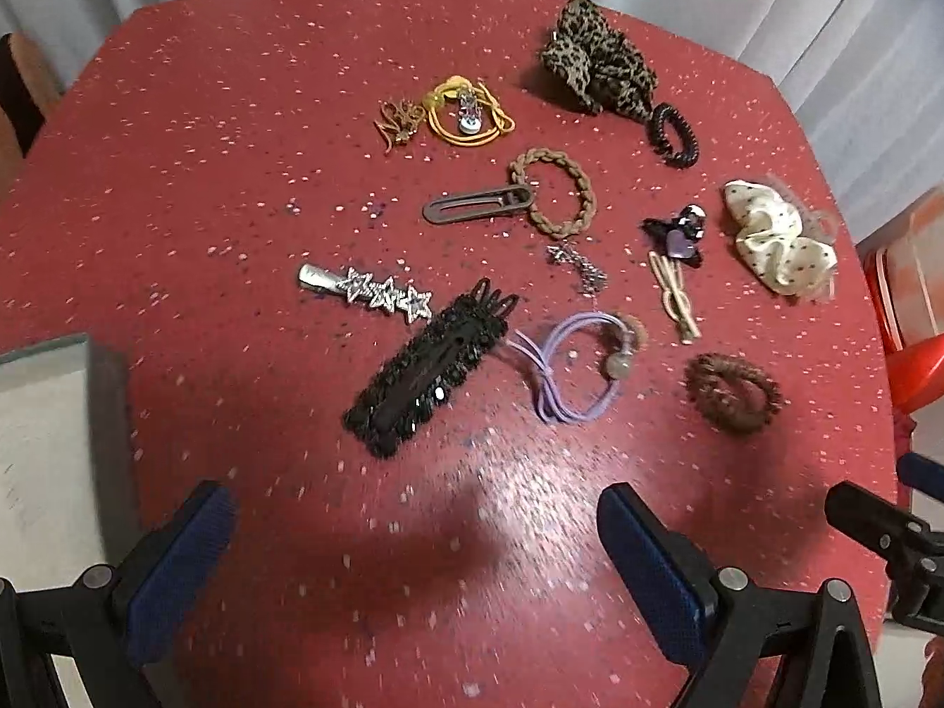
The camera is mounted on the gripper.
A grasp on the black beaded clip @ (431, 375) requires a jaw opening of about 1.1 inches.
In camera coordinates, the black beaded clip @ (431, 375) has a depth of 7.3 inches.
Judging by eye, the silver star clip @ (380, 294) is 7.8 inches from the camera.
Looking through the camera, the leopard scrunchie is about 9.1 inches away.
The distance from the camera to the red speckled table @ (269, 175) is 8.8 inches.
